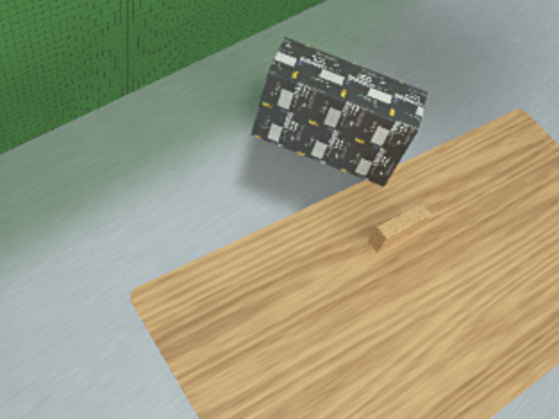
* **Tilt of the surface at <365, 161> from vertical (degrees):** 0
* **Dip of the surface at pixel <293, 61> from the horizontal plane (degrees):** 0
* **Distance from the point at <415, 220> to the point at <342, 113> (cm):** 13.9
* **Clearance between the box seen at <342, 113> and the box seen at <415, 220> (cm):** 4.7
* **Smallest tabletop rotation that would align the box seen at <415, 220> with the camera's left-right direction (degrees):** 35
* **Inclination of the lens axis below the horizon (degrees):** 54
